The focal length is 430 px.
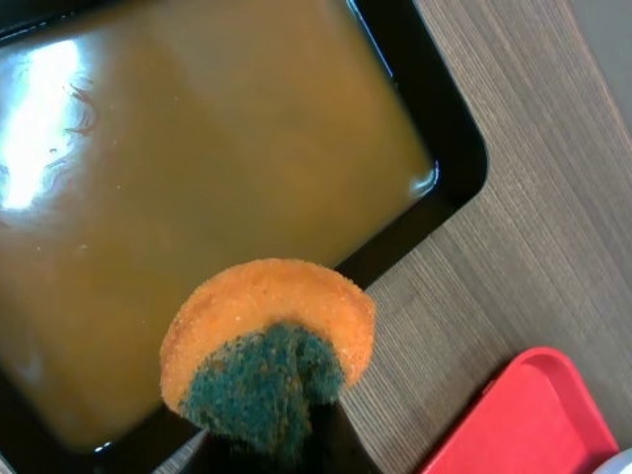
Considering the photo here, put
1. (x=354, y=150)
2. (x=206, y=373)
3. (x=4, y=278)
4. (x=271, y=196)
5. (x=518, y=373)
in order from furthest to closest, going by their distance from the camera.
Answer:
(x=518, y=373) > (x=354, y=150) > (x=271, y=196) > (x=4, y=278) > (x=206, y=373)

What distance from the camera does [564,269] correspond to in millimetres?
345

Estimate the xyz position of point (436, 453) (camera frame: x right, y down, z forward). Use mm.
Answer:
(75, 135, 271)

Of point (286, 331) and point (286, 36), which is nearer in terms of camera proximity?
point (286, 331)

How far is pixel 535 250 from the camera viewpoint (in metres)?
0.331

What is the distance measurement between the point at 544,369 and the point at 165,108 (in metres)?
0.307

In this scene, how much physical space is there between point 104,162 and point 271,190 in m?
0.084

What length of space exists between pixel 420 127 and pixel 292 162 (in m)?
0.091

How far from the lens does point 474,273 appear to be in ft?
0.987

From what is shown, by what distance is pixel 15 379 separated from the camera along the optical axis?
0.555 ft

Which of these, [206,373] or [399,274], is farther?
[399,274]

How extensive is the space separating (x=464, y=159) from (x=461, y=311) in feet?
0.332

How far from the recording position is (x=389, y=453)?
25.9cm

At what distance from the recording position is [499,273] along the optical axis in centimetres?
31.2

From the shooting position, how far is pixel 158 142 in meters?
0.203

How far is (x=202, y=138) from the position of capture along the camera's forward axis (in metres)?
0.213

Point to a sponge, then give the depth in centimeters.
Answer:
[271, 345], 7.5 centimeters

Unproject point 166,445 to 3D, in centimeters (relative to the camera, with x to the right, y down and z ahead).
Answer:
(-6.0, 8.4, 16.7)
